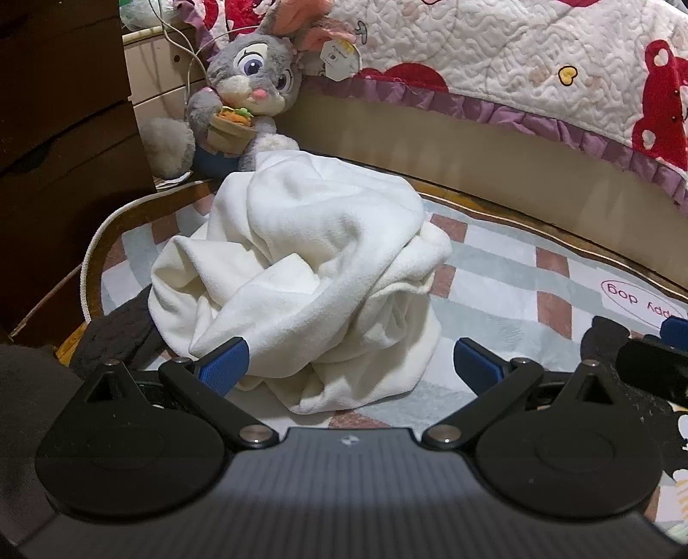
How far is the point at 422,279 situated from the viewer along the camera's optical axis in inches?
9.76

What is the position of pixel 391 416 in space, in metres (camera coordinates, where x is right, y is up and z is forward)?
(0.044, -0.154, 0.304)

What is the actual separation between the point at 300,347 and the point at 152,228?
14.24 inches

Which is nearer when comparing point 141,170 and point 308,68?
point 141,170

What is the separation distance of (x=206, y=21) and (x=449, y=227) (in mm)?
711

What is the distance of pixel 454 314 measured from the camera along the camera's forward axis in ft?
1.324

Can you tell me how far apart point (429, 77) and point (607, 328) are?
532 millimetres

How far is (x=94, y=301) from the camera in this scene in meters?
0.321

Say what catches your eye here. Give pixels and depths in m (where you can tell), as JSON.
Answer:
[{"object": "crumpled cream-white garment", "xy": [301, 284]}, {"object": "red-and-white quilt", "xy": [516, 65], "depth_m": 0.412}, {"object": "checked mat", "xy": [495, 275], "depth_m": 0.457}, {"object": "dark wooden cabinet", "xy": [56, 151]}, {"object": "grey plush rabbit", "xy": [245, 99], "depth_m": 0.524}]

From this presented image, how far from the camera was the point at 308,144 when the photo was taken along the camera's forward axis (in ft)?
2.497

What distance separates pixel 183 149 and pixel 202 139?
62 mm

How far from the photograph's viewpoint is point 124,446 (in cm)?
4.6

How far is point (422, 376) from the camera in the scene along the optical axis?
0.340m

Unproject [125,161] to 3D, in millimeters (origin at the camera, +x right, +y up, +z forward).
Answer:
(-330, 156, 376)

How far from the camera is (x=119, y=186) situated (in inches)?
15.06

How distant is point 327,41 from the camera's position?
1.639 feet

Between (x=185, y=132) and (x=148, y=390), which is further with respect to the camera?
(x=185, y=132)
